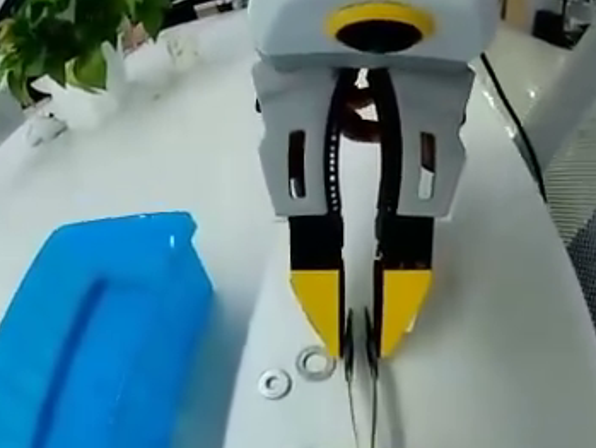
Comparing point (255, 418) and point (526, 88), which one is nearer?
point (255, 418)

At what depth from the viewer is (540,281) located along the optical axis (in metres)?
0.17

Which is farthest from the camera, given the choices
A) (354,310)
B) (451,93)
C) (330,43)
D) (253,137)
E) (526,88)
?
(526,88)

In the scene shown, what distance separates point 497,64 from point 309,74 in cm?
330.6

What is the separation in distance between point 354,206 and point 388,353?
114 millimetres

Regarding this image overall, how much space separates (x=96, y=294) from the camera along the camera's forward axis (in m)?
0.23

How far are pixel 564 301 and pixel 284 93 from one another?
18.3 cm

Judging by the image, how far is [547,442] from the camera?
0.359ft

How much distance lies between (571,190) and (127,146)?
0.49 meters

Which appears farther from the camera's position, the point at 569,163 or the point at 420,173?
the point at 569,163

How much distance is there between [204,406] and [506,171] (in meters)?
0.27

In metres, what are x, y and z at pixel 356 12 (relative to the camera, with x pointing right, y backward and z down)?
(0.011, -0.074, -0.050)

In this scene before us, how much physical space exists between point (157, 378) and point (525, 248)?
0.726ft

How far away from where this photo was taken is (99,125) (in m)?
0.53

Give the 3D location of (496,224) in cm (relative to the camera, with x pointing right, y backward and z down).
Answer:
(13.0, -21.4, -0.3)

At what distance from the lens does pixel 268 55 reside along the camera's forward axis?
0.12 meters

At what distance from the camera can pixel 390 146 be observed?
142 mm

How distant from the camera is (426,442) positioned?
126mm

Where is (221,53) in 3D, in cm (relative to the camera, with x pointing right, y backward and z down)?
(-17.3, -69.5, -36.2)

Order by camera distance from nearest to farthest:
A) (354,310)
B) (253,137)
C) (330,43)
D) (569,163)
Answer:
(330,43) → (354,310) → (569,163) → (253,137)

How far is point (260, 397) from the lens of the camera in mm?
157

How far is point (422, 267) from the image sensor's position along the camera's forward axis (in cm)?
13.9

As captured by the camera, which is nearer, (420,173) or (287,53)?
(287,53)
